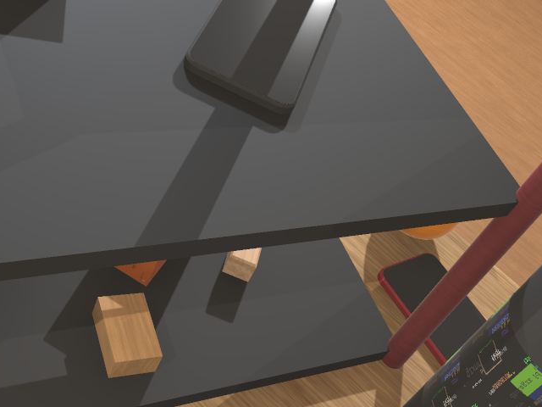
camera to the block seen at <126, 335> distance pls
529 mm
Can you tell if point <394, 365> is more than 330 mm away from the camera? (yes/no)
yes
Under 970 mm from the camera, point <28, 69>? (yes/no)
yes
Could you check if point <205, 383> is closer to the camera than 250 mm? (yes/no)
no
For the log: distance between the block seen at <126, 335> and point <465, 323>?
299 mm
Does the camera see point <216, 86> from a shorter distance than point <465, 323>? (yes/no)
yes
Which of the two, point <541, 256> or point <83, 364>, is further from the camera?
point <541, 256>
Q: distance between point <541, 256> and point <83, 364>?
1859 mm
